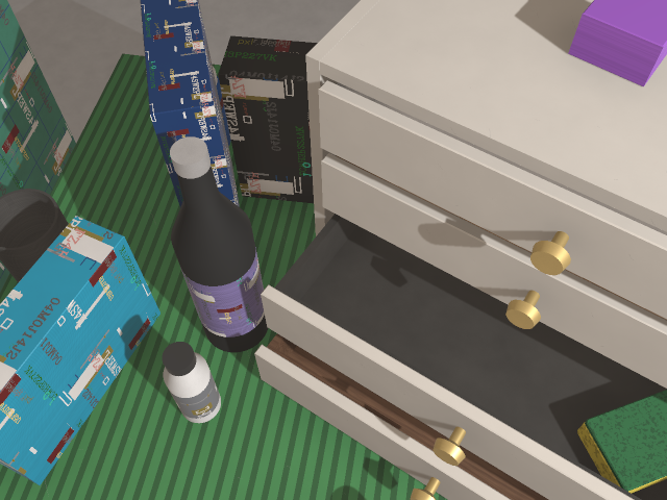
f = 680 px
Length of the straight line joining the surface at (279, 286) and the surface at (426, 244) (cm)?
14.5 cm
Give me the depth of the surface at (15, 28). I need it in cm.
104.9 cm
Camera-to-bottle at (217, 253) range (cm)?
61.3 cm
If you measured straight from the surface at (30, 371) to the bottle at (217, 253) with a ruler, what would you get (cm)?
19.7 cm
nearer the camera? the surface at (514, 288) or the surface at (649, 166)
the surface at (649, 166)
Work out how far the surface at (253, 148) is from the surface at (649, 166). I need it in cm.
47.3 cm
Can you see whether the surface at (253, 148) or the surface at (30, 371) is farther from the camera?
the surface at (253, 148)
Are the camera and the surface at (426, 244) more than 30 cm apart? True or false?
true
